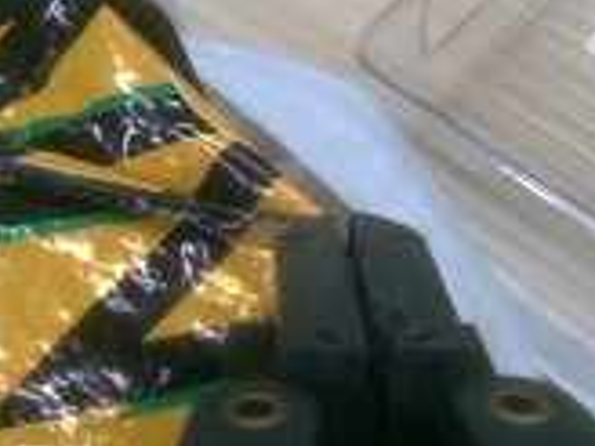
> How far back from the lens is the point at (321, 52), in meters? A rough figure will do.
Roughly 0.33m.
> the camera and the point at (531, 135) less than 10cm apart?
no
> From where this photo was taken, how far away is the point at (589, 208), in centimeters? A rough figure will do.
29cm or so.
